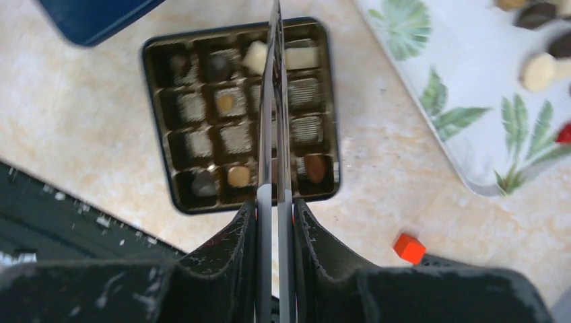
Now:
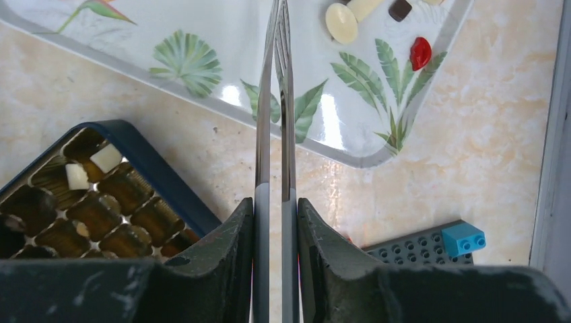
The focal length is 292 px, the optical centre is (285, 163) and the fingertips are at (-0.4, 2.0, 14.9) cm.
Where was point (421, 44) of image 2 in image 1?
out of view
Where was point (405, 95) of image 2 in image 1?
[535, 156]
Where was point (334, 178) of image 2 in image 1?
[440, 186]
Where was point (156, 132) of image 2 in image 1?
[336, 62]
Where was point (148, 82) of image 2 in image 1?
[367, 19]
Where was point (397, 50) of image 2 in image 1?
[556, 119]
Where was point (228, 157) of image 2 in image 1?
[376, 119]
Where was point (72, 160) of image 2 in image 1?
[274, 41]
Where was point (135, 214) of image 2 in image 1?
[296, 116]
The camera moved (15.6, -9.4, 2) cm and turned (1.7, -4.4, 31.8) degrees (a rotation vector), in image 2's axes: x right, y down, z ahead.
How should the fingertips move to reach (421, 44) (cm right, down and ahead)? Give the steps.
Same point in image 1: out of view, so can't triangulate
Depth by eye ≈ 29.6 cm
Right of the camera ≈ 13.9 cm
Down from the camera ≈ -12.2 cm
Offset = (right, down, depth) − fingertips = (13.9, -12.2, 29.6) − (-0.4, 2.0, 14.9) = (14.3, -14.2, 14.7) cm
Is that point where the fingertips would close? no
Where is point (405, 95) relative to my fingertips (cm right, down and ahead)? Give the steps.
Same point in image 1: (535, 156)
Lens distortion: small
Corrected for the turn = (535, 156) rotated by (-1.7, 4.4, -31.8) degrees = (531, 19)
Parallax in x = 531 − 405 = 126 px
Pixels from centre = 531 − 285 = 246 px
Depth = (focal length × move right − pixels from centre × move ahead) / parallax = (292 × 15.6 − 246 × 2) / 126 = (4555.2 − 492) / 126 = 4063.2 / 126 = 32.2 cm
Right of the camera = (x − centre x) × depth / focal length = (405 − 285) × 32.2 / 292 = 13.2 cm
Down from the camera = (y − centre y) × depth / focal length = (95 − 163) × 32.2 / 292 = -7.5 cm
Offset = (right, down, depth) − fingertips = (13.2, -7.5, 32.2) − (-0.4, 2.0, 14.9) = (13.6, -9.5, 17.3) cm
Is that point where the fingertips would close? no
